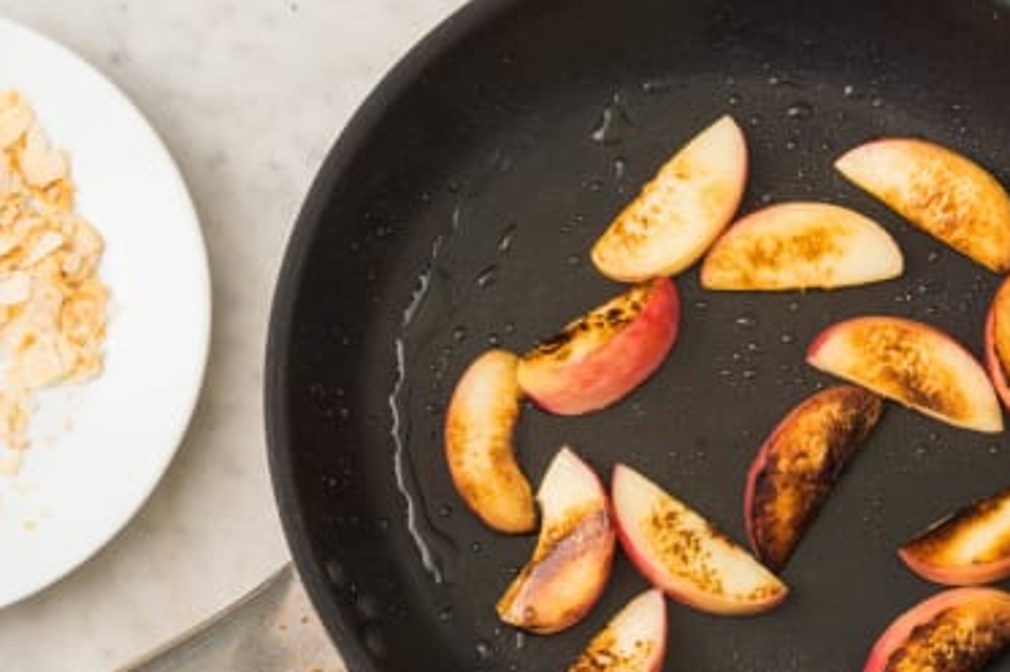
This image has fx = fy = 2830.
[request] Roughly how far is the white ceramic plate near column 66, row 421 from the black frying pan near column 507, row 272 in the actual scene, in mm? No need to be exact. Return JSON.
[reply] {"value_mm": 141}
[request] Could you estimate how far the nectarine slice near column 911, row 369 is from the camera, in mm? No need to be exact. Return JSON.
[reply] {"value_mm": 833}
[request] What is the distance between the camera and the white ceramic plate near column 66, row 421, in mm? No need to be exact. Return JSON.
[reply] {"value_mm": 855}
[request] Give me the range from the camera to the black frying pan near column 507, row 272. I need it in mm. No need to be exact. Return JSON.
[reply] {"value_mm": 856}
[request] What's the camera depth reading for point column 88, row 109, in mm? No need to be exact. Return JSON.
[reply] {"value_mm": 859}
